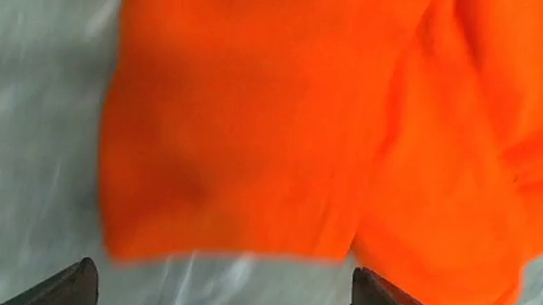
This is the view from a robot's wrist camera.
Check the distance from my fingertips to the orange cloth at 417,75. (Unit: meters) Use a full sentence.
The orange cloth at 417,75 sits 0.170m from the gripper's fingertips.
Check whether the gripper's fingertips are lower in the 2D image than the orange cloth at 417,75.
Yes.
